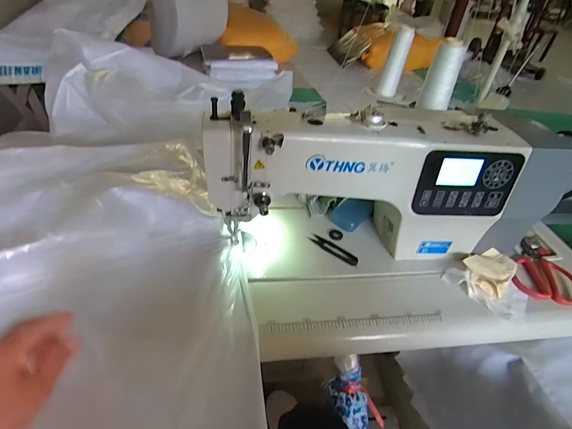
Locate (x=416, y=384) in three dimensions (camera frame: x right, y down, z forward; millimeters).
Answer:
(359, 468, 977)

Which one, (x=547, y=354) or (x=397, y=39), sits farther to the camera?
(x=397, y=39)

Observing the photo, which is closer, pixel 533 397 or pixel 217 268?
pixel 217 268

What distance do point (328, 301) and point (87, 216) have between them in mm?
394

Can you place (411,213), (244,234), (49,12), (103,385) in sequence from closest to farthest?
(103,385)
(411,213)
(244,234)
(49,12)

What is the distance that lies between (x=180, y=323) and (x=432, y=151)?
1.376 feet

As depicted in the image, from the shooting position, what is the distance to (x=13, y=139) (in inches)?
55.70

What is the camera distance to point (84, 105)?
146.2cm

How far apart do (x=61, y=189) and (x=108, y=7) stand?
91.18 inches

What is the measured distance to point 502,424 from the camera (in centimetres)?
78.5

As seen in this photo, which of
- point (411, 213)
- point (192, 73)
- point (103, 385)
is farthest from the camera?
point (192, 73)

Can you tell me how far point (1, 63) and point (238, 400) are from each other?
2179 mm

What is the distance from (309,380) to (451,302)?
2.063 feet

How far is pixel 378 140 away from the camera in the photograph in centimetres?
48.2

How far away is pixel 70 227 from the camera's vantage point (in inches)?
20.42

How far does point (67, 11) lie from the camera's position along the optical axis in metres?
2.259

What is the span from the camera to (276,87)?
7.203 feet

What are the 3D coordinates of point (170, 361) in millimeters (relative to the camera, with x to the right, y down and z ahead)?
(-142, 182, 439)

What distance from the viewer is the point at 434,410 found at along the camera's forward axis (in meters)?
0.934

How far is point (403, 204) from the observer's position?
0.543 metres

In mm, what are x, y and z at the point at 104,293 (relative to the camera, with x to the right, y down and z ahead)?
(-261, 113, 511)

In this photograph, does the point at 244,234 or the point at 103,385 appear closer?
the point at 103,385

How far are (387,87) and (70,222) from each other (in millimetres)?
819
